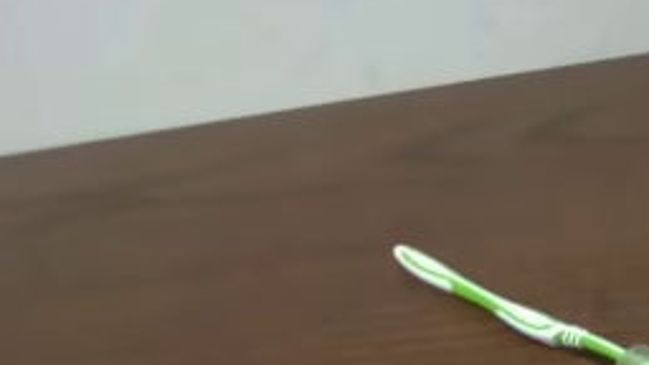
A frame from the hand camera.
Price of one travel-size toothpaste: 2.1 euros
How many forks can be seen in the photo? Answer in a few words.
None at all

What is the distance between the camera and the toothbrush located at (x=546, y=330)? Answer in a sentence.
From where the picture was taken, the toothbrush located at (x=546, y=330) is about 34.5 centimetres away.

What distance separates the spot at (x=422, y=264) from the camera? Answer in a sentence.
The spot at (x=422, y=264) lies at roughly 41.0 centimetres from the camera.

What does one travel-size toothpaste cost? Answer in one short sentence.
One travel-size toothpaste costs 2.1 euros.

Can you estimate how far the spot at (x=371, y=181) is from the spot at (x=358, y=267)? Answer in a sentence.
A string stretched from the spot at (x=358, y=267) to the spot at (x=371, y=181) would measure 9.2 centimetres.

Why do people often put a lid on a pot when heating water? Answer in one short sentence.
A lid keeps the heat in, so the water boils sooner.

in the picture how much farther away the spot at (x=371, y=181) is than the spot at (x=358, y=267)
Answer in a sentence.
With the spot at (x=358, y=267) set to zero depth, the spot at (x=371, y=181) sits at 8.0 centimetres.

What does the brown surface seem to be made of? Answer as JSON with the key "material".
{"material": "wood"}

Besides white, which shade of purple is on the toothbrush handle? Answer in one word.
Green

